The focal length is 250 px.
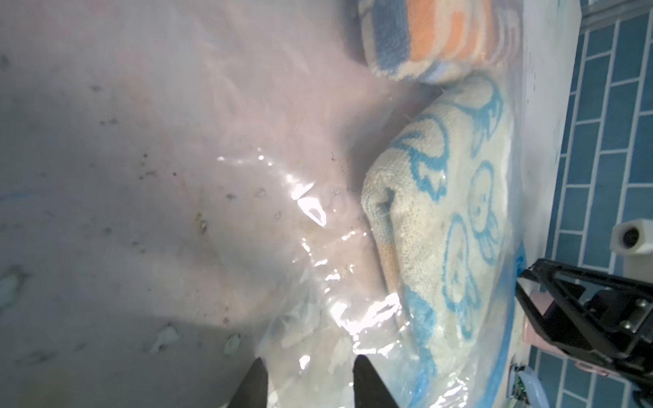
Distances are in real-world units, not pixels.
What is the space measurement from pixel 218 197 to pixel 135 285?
33 mm

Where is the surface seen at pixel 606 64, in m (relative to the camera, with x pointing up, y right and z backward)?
(0.263, 0.561, -0.559)

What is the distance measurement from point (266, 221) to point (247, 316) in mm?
34

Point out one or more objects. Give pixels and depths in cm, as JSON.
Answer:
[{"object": "vacuum bag", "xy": [348, 315], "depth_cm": 12.9}]

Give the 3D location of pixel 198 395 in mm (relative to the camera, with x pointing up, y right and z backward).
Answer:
(-61, -44, -79)

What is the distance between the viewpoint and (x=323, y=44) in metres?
0.105

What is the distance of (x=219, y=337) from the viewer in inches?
3.27

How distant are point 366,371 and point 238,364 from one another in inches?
1.85

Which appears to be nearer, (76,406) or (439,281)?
(76,406)

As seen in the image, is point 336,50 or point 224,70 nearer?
point 224,70

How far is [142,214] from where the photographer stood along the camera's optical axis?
0.067 metres

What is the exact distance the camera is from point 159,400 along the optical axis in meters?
0.071

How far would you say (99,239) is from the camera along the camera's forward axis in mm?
61

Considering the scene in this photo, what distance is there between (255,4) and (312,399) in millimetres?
155

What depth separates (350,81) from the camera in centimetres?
11.7

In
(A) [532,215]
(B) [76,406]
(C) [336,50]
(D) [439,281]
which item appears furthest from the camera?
(A) [532,215]

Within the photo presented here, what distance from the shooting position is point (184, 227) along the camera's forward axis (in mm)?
75

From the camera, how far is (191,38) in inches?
2.89
